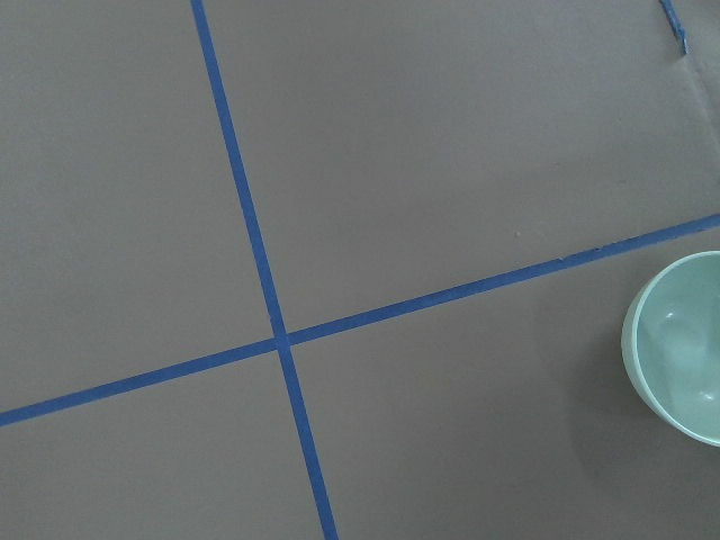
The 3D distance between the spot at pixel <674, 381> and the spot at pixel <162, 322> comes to 40.5 centimetres.
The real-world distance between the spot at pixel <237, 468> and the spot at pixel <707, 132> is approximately 47.6 centimetres.
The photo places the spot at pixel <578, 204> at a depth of 43.4 centimetres.
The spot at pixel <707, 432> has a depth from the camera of 39.7 centimetres.
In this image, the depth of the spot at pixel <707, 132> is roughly 44.6 centimetres.
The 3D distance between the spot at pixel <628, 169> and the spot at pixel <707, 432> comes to 21.7 centimetres.
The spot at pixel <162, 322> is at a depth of 41.4 centimetres.
